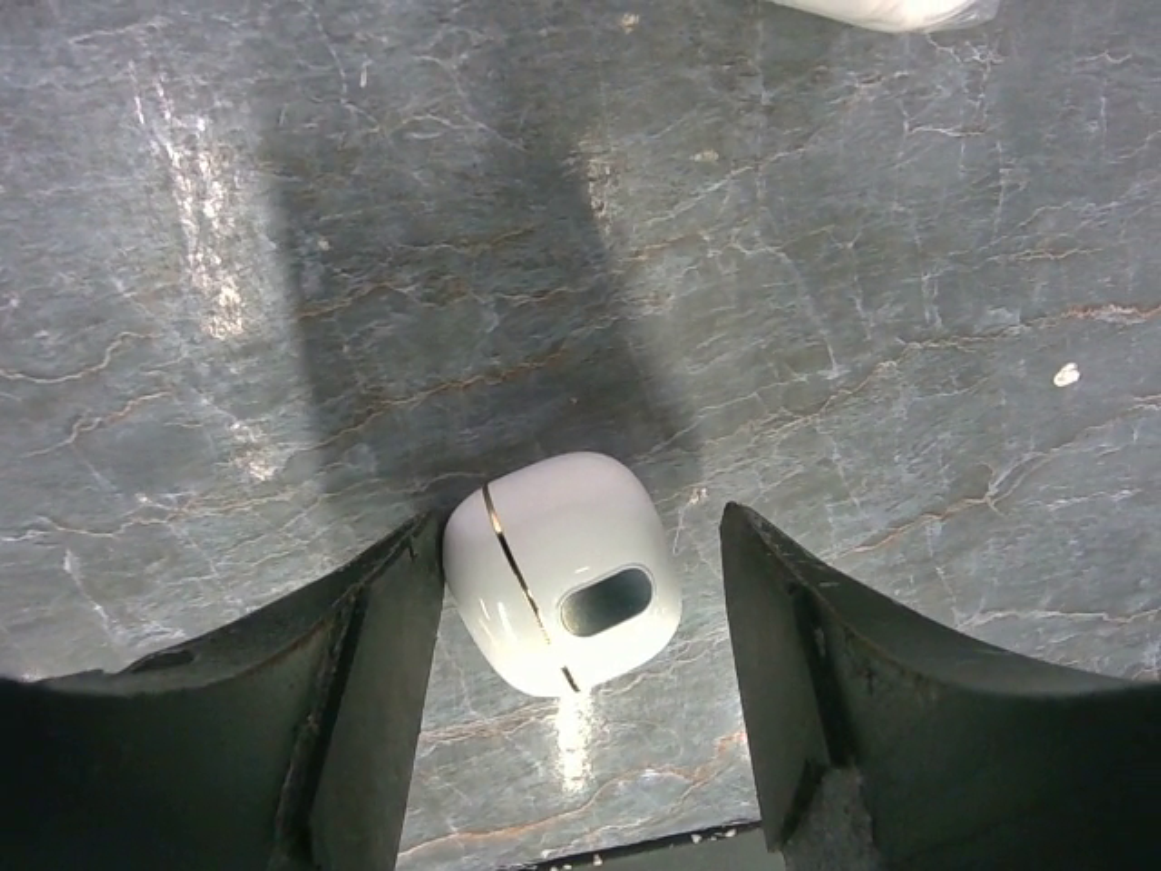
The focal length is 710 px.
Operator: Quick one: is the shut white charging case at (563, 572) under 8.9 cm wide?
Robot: yes
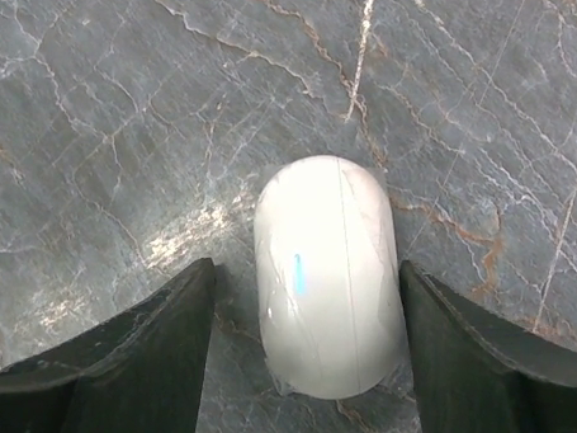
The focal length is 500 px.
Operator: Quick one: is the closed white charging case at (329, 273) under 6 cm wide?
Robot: yes
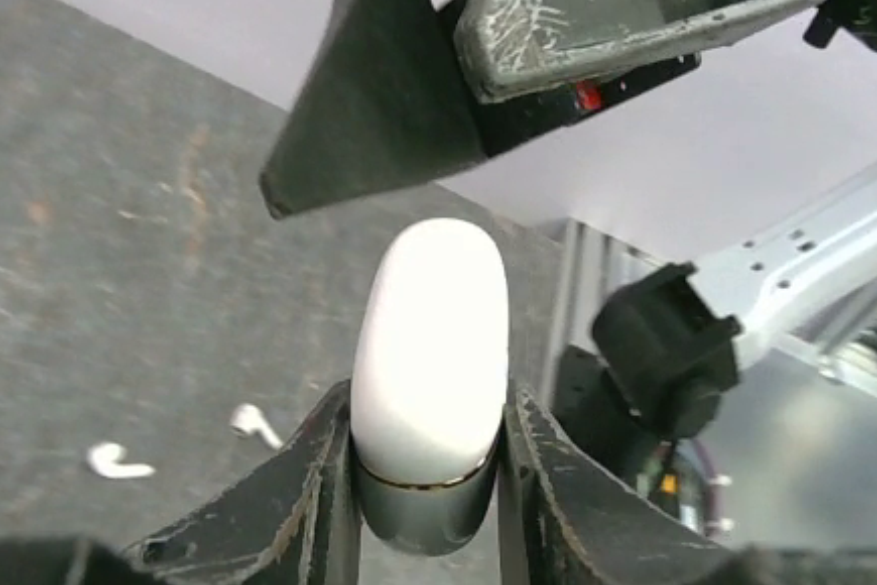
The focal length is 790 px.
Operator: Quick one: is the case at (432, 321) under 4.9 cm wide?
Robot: yes
